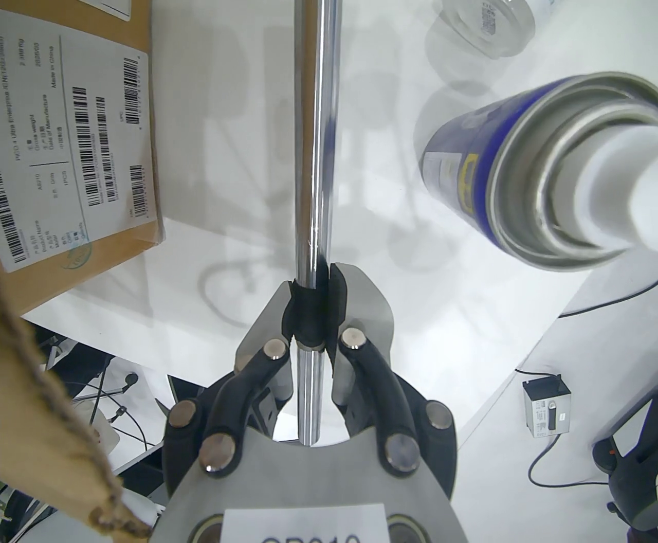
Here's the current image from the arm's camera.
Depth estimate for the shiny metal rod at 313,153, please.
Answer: 3.5 in.
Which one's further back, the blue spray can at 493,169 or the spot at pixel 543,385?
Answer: The spot at pixel 543,385.
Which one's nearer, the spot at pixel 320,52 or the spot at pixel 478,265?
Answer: The spot at pixel 320,52.
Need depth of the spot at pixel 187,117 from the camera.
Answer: 5.9 in.
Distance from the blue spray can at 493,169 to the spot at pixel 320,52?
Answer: 2.6 in.
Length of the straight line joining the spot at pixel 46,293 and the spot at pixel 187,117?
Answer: 5.0 in.
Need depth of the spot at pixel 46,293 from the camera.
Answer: 4.7 in.
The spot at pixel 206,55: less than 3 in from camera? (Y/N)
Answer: N.
